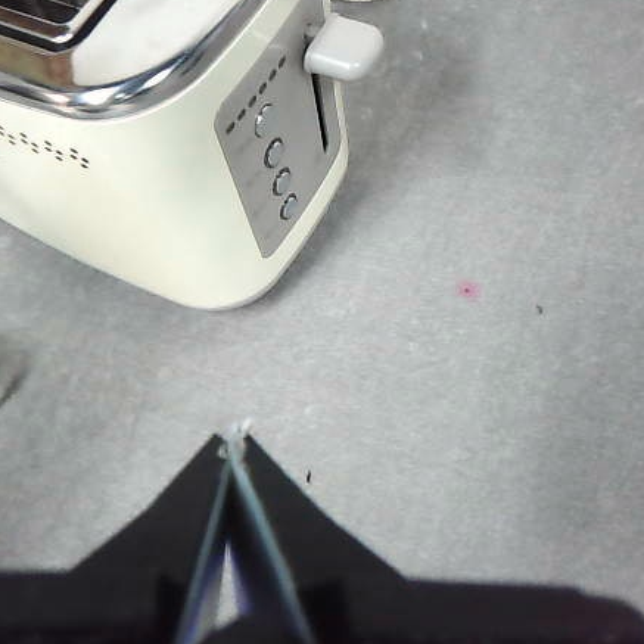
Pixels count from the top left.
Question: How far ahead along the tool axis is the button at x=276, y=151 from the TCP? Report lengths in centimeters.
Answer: 18.8

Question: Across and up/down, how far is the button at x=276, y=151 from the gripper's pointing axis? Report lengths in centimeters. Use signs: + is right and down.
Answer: +1.5, -3.5

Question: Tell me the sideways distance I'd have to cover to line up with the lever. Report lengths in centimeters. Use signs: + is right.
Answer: +4.3

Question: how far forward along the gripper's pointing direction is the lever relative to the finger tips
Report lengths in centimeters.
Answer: 18.6

